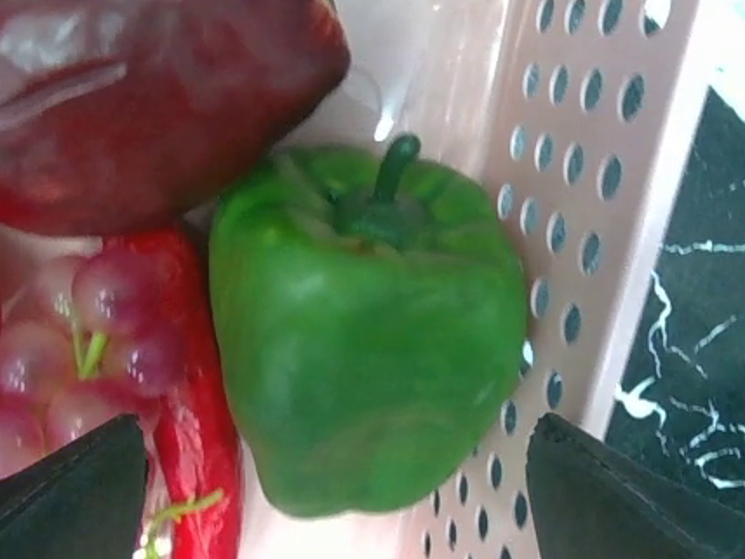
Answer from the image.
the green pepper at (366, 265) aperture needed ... 67 millimetres
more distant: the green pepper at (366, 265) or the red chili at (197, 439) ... the red chili
